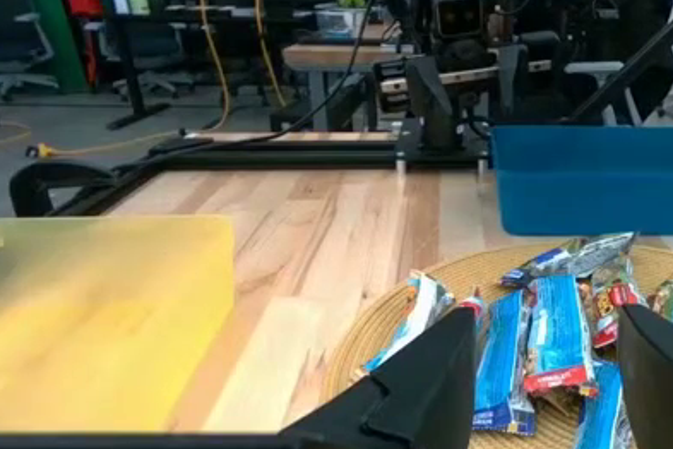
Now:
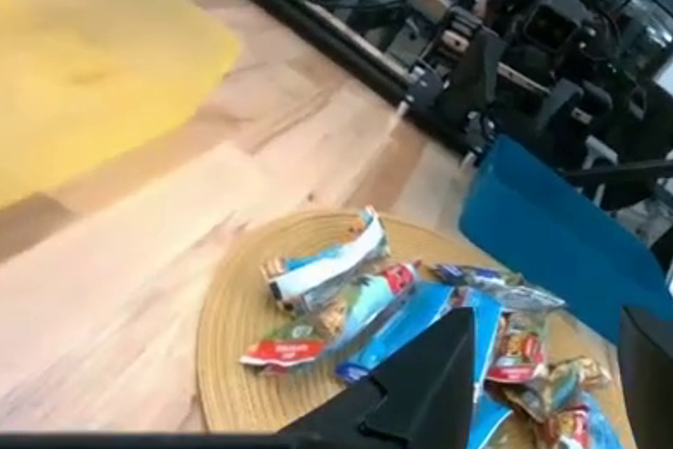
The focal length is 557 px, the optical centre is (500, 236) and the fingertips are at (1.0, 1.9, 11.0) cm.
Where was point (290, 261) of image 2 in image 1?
[370, 362]
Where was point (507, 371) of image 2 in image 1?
[610, 329]
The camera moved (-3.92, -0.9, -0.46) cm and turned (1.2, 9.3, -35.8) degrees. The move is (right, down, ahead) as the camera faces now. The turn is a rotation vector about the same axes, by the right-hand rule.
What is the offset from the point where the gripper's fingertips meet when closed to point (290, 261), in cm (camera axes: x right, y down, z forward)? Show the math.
Same point in image 1: (370, 362)
Lens distortion: small
Without the rotation = (370, 362) rotated by (-1.2, -9.3, 35.8) degrees = (218, 247)
Parallax in x = 218 - 290 = -72 px
Pixels from centre = 218 - 500 = -282 px
Depth = (focal length × move right - pixels from centre × move ahead) / parallax = (557 × (-3.92) - (-282) × (-0.46)) / (-72) = (-2183.44 - 129.72) / (-72) = -2313.16 / (-72) = 32.1 cm
Right of the camera = (x - centre x) × depth / focal length = (290 - 500) × 32.1 / 557 = -12.1 cm
Down from the camera = (y - centre y) × depth / focal length = (261 - 236) × 32.1 / 557 = 1.4 cm
Offset = (right, down, depth) - fingertips = (-12.1, 1.4, 32.1) - (1.0, 1.9, 11.0) = (-13.1, -0.5, 21.1) cm
Between the fingers? no
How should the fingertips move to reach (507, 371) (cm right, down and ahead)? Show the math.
Same point in image 1: (610, 329)
Lens distortion: small
Without the rotation = (610, 329) rotated by (-1.2, -9.3, 35.8) degrees = (446, 359)
Parallax in x = 446 - 507 = -61 px
Pixels from centre = 446 - 500 = -54 px
Depth = (focal length × move right - pixels from centre × move ahead) / parallax = (557 × (-3.92) - (-54) × (-0.46)) / (-61) = (-2183.44 - 24.84) / (-61) = -2208.28 / (-61) = 36.2 cm
Right of the camera = (x - centre x) × depth / focal length = (507 - 500) × 36.2 / 557 = 0.5 cm
Down from the camera = (y - centre y) × depth / focal length = (371 - 236) × 36.2 / 557 = 8.8 cm
Offset = (right, down, depth) - fingertips = (0.5, 8.8, 36.2) - (1.0, 1.9, 11.0) = (-0.5, 6.9, 25.2) cm
Between the fingers? no
